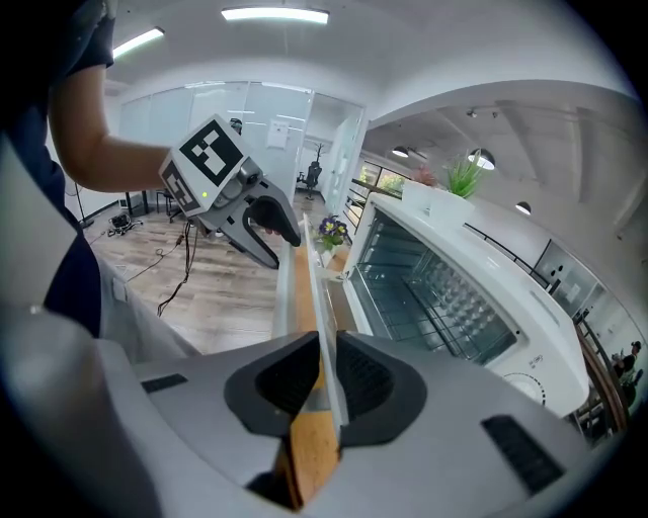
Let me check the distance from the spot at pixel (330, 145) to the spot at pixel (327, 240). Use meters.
around 4.70 meters
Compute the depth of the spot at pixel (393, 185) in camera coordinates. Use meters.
around 5.44 meters
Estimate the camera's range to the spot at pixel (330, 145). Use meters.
around 3.89 meters
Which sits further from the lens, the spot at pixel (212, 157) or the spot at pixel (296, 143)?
the spot at pixel (296, 143)
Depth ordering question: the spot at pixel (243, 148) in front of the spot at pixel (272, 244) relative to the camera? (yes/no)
yes
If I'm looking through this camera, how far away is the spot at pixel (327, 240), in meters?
around 0.48 meters
